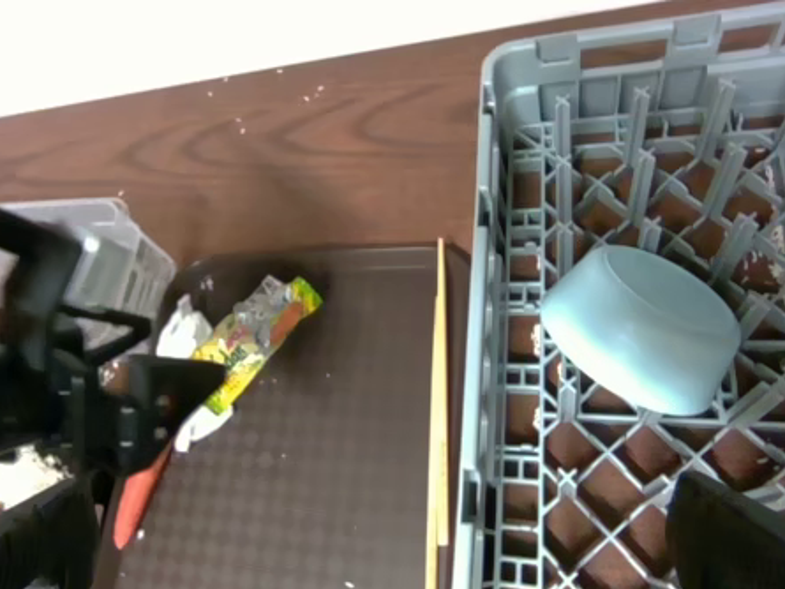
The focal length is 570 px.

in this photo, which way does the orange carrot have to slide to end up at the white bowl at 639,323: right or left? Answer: right
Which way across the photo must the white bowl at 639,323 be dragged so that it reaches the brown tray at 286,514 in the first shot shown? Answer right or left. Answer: left
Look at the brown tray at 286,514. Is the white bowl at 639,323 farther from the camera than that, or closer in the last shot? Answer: closer
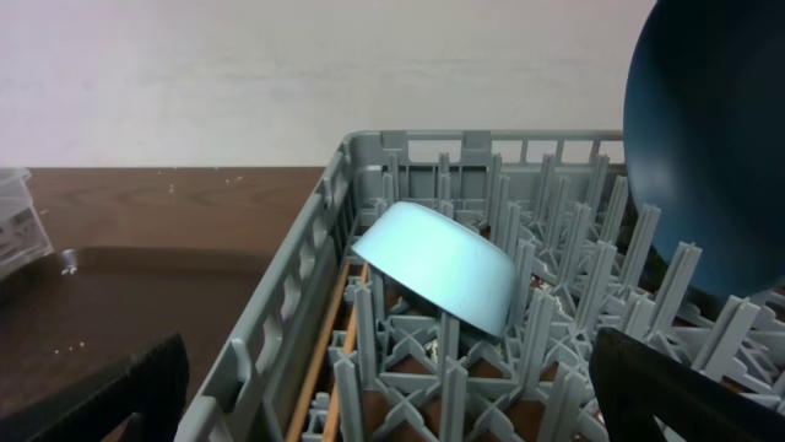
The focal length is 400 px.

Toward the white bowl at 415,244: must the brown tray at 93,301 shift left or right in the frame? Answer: right
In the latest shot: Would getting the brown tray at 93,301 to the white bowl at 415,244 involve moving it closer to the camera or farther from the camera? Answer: closer
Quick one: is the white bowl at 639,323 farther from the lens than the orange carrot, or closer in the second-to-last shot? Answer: closer
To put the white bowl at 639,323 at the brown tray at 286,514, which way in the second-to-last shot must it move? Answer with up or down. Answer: down
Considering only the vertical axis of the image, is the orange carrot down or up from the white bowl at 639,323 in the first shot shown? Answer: down
